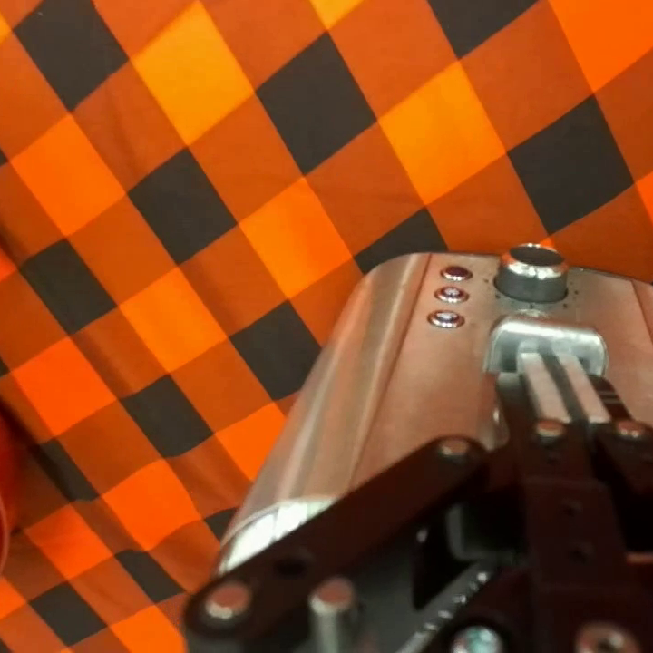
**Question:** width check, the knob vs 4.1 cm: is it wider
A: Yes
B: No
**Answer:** B

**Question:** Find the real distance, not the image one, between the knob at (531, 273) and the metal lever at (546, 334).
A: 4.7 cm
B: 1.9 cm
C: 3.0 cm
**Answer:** A

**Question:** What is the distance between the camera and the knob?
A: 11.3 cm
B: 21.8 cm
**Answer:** B

